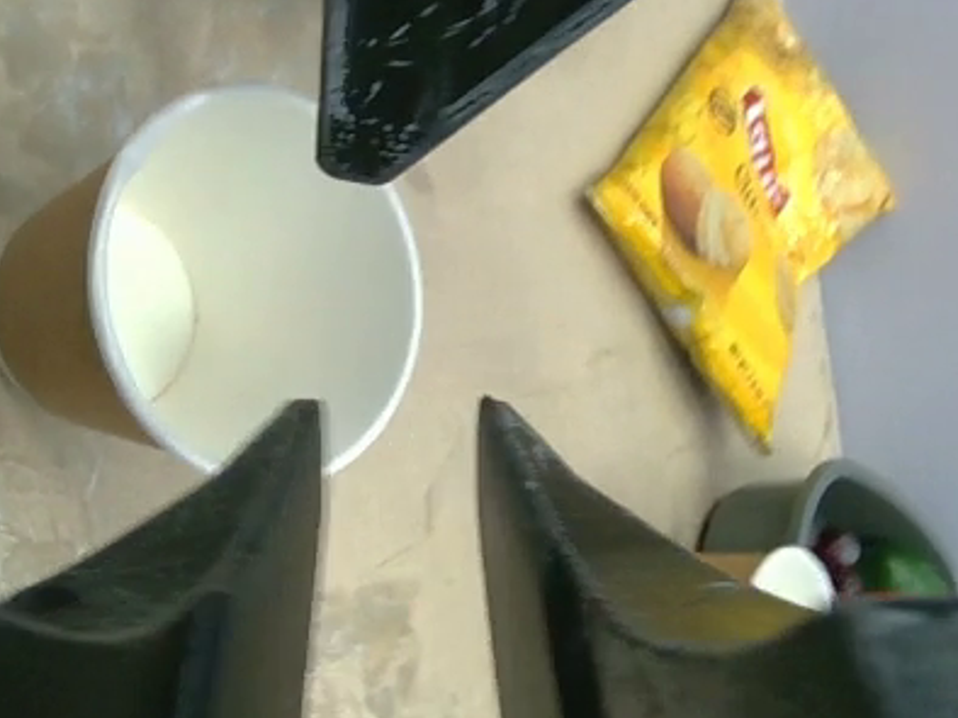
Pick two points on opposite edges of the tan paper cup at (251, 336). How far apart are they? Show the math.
Real size: about 8.5 cm
Edges: (100, 171), (358, 453)
Size in pixels = sqrt((358 - 100)^2 + (453 - 171)^2) = 382 px
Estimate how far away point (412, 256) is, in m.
0.240
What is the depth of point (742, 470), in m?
0.538
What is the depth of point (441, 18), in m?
0.139
